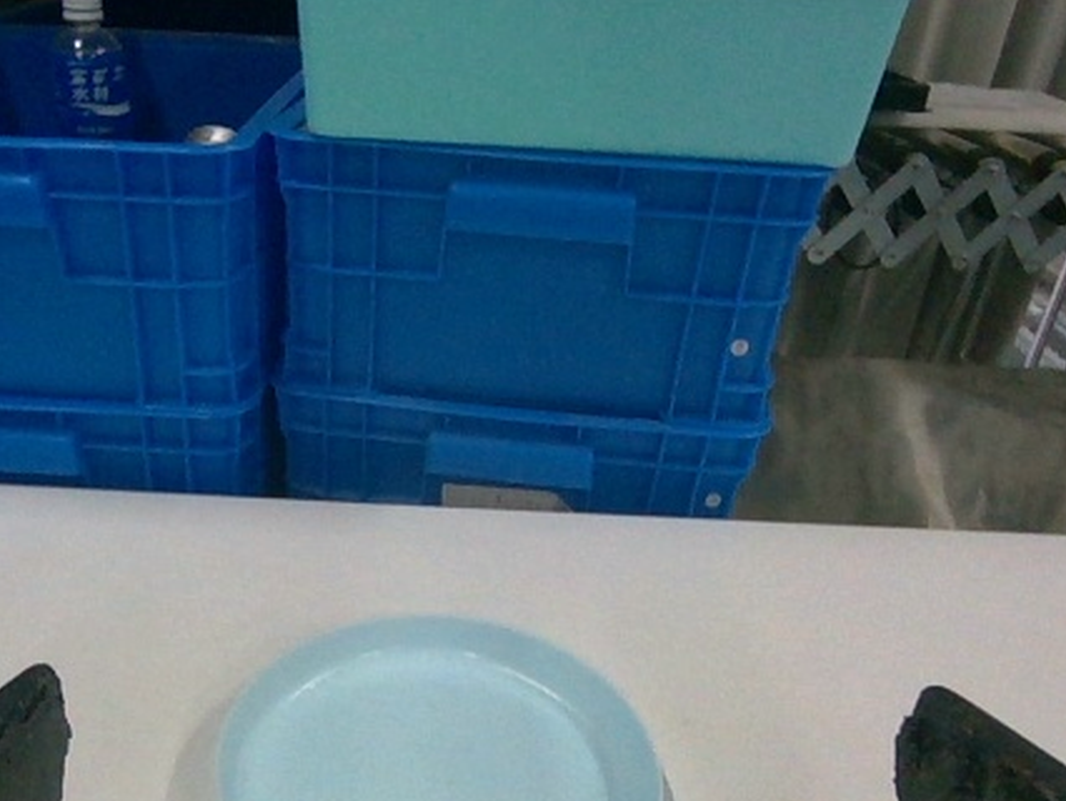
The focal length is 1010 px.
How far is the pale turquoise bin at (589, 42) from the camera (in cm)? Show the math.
True size ~ 30.3 cm
Edge pixels: (301, 25), (888, 61)
Size in the image = sqrt((888 - 301)**2 + (61 - 25)**2) = 588 px
Distance = focal length * true size / size in the image = 1010 * 30.3 / 588 = 52.0 cm
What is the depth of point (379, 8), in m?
0.514
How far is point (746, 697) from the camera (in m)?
0.484
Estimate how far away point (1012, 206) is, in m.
1.421
